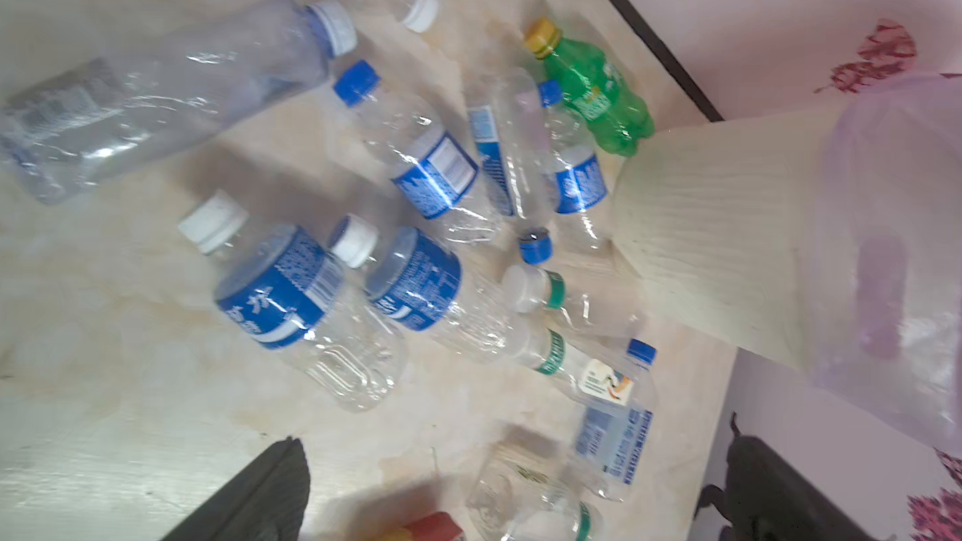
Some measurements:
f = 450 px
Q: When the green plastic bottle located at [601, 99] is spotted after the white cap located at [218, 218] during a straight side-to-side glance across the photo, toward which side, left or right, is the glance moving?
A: right
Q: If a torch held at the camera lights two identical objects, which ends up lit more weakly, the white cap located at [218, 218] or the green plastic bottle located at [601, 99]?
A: the green plastic bottle
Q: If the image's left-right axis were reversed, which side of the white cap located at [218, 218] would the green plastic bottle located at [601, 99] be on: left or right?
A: left
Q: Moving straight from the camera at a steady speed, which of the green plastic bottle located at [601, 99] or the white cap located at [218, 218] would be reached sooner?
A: the white cap
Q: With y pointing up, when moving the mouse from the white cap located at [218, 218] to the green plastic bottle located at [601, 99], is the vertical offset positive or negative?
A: positive
